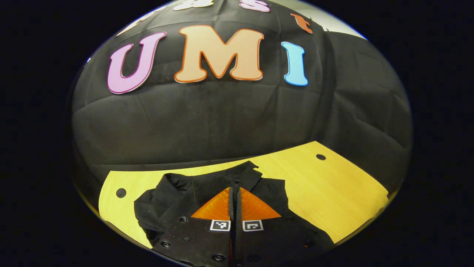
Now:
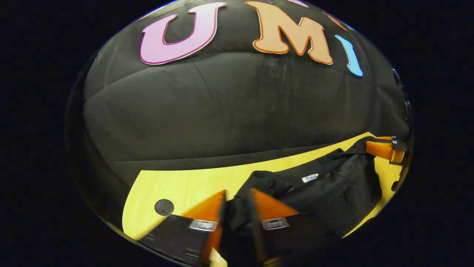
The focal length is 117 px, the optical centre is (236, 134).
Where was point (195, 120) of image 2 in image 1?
[141, 136]
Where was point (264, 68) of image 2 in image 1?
[186, 96]
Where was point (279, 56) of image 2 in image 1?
[199, 82]
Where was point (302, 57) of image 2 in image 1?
[223, 79]
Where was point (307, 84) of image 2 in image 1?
[227, 104]
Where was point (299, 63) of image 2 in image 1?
[219, 86]
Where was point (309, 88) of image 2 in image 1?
[229, 107]
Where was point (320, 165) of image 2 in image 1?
[232, 175]
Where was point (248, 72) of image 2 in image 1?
[173, 100]
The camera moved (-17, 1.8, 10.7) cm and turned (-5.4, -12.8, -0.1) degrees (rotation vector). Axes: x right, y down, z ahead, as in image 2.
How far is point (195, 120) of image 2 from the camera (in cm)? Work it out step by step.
Same point in image 1: (141, 136)
Lens distortion: too large to triangulate
Estimated depth: about 31.8 cm
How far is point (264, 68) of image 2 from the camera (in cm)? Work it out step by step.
Same point in image 1: (186, 96)
Lens distortion: too large to triangulate
Estimated depth: about 26.9 cm
